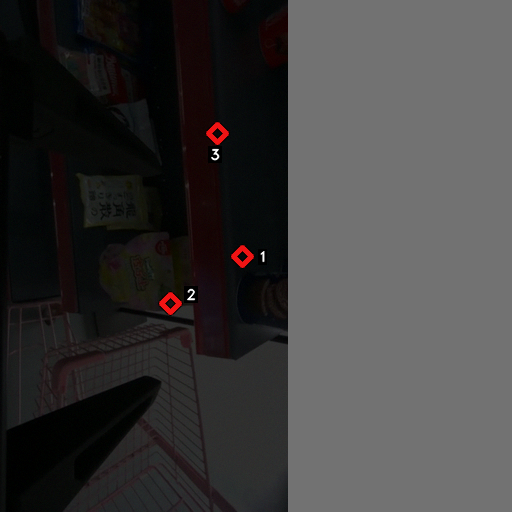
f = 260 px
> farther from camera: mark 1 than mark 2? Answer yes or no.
No.
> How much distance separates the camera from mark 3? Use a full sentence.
Mark 3 lies at roughly 29.6 cm from the camera.
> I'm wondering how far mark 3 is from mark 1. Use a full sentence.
The actual distance between mark 1 and mark 3 is close to 14.5 cm.
